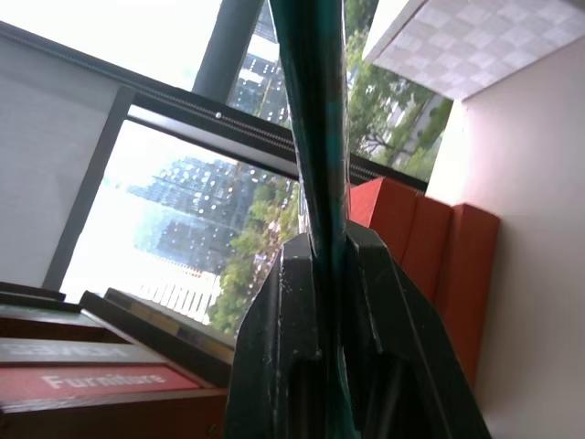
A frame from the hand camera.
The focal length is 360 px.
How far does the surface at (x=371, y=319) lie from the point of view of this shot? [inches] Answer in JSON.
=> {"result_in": 2.4}
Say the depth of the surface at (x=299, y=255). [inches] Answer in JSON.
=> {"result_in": 2.9}
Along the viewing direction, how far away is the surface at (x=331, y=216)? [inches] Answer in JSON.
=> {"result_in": 2.6}
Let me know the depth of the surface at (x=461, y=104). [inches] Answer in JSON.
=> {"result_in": 24.5}
